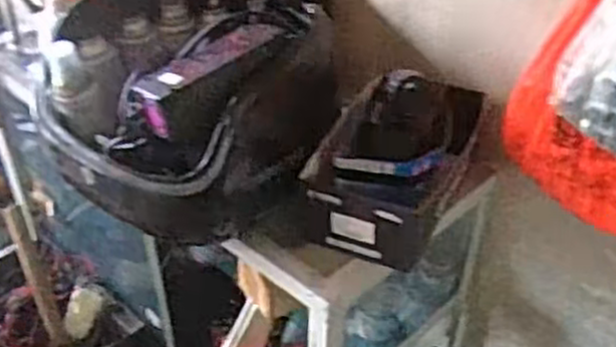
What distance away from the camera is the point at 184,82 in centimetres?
84.4

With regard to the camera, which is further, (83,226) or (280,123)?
(83,226)

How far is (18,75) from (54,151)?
0.423 meters

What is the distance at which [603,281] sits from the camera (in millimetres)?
1044

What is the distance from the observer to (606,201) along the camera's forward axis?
32.83 inches

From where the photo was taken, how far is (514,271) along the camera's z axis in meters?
1.128

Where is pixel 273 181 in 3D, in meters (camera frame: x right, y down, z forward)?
(-0.040, 0.010, 0.887)

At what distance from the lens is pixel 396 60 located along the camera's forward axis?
42.82 inches

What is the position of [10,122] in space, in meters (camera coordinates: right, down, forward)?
(-0.522, -0.088, 1.353)

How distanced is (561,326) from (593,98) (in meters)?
0.547

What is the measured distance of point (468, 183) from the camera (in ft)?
3.344

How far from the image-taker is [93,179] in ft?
2.935

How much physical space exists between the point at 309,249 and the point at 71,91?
13.89 inches

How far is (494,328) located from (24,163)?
0.882 meters

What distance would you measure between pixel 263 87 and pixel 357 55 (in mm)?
264

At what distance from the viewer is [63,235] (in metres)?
1.518

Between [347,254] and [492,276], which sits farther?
[492,276]

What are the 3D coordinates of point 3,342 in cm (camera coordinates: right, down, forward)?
(-54.6, 30.3, 134.5)

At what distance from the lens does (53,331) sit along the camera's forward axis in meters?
1.413

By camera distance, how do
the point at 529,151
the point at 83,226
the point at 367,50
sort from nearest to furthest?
the point at 529,151
the point at 367,50
the point at 83,226

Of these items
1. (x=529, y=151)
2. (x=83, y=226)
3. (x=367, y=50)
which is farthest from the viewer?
(x=83, y=226)

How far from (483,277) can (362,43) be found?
39.1 centimetres

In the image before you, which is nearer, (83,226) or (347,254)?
(347,254)
